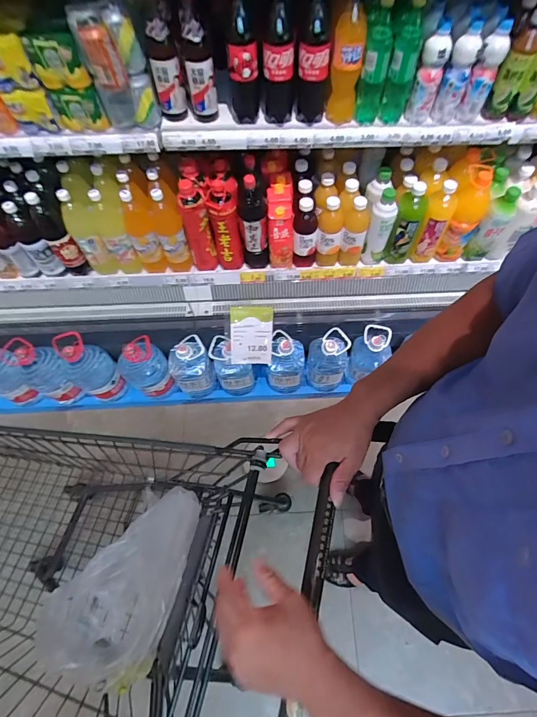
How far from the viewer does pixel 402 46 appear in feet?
2.600

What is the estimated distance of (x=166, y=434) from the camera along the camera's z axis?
1.400 m

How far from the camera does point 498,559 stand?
0.746ft

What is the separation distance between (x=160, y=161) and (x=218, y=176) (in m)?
0.208

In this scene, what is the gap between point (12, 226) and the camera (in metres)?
1.128

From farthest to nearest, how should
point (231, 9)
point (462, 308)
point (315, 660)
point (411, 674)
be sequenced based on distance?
1. point (411, 674)
2. point (231, 9)
3. point (462, 308)
4. point (315, 660)

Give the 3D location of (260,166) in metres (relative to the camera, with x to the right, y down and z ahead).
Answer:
(-0.022, -0.588, 1.146)

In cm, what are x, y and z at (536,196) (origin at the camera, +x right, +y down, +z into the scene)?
(78.1, -46.6, 102.7)

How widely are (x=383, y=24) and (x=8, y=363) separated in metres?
1.368

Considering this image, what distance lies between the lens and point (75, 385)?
1.308 meters

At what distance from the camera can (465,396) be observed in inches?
13.36

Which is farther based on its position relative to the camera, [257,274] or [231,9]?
[257,274]

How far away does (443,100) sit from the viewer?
87.6 cm

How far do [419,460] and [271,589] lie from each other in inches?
8.11

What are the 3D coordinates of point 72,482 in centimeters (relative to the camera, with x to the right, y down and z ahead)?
(-50.5, 32.3, 93.4)

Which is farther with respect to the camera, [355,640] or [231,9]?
[355,640]

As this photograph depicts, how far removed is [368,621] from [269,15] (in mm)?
1574

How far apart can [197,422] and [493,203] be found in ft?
4.026

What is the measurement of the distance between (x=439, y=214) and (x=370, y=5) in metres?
0.508

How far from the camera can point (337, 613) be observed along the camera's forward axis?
1.079 metres

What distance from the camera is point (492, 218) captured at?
3.492 feet

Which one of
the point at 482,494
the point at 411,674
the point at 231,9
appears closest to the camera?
the point at 482,494

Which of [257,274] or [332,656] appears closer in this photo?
[332,656]
